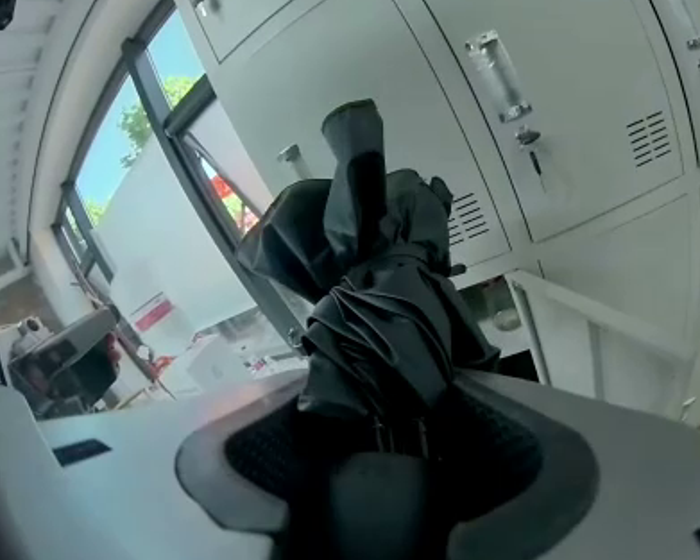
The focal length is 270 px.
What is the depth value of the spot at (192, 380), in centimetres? That's 120.2 cm.
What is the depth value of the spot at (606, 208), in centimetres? That's 26.9 cm.
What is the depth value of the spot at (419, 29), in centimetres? That's 23.7 cm.
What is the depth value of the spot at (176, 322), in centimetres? That's 128.0 cm.
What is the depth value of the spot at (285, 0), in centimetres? That's 25.7 cm.
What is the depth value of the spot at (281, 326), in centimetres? That's 169.0 cm.
